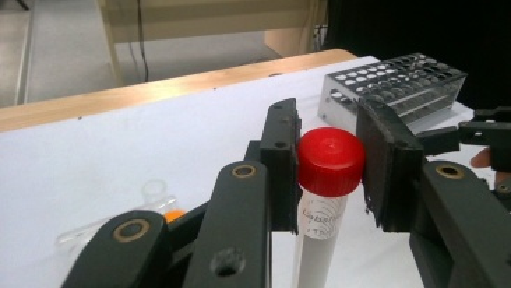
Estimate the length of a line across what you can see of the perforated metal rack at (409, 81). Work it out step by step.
Actual span ≈ 25.8 cm
Edge pixels: (319, 109), (465, 75)
Apparent span = √((465 - 319)² + (109 - 75)²) = 150 px
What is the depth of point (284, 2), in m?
1.79
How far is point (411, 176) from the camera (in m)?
0.08
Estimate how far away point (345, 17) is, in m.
1.55
